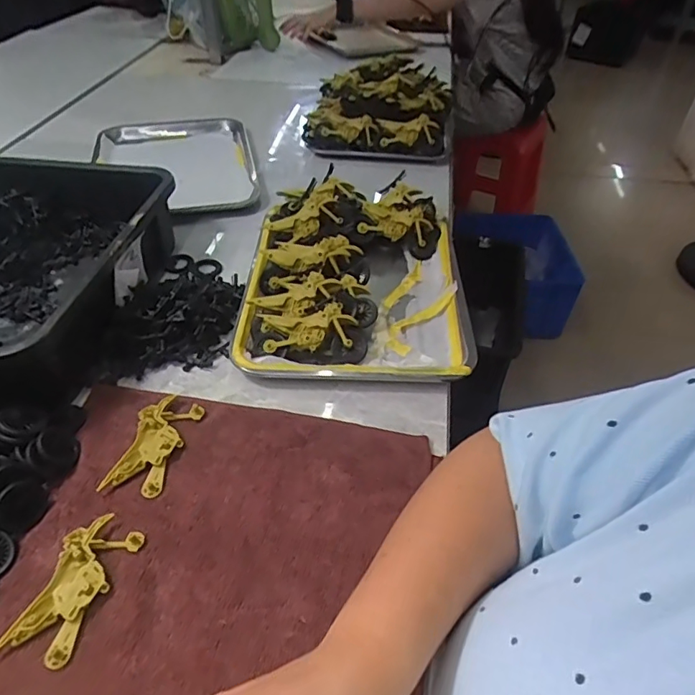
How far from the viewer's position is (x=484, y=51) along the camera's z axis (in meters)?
1.663

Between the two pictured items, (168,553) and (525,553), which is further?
(168,553)

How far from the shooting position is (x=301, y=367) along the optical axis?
0.538 meters

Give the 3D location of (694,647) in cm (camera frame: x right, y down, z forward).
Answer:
(12.7, 11.0, 19.1)

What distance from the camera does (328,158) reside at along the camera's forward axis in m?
0.935

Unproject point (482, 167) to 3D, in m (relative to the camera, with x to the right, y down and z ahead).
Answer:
(0.576, -0.765, 2.228)

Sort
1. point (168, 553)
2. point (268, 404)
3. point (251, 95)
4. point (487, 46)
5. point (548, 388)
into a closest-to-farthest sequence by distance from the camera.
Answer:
point (168, 553), point (268, 404), point (251, 95), point (487, 46), point (548, 388)

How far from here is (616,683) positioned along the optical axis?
20.7 centimetres

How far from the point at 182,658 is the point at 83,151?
0.970 meters

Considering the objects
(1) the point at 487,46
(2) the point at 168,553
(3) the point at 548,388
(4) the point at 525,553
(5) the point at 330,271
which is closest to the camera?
(4) the point at 525,553

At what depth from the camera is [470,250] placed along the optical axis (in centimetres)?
132.4

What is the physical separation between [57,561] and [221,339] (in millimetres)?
276

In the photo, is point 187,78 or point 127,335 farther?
point 187,78

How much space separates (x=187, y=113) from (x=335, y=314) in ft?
3.669

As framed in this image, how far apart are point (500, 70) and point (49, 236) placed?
1.440 meters

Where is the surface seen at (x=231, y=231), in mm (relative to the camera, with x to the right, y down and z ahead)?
(-172, -172, 778)

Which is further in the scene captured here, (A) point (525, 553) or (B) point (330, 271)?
(B) point (330, 271)

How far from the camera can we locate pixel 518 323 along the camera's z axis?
5.520 feet

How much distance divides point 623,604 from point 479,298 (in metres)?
1.336

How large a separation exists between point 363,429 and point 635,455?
268mm

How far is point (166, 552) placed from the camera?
406 millimetres

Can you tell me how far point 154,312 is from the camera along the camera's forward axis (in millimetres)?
572

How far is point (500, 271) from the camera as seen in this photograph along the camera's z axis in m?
1.422
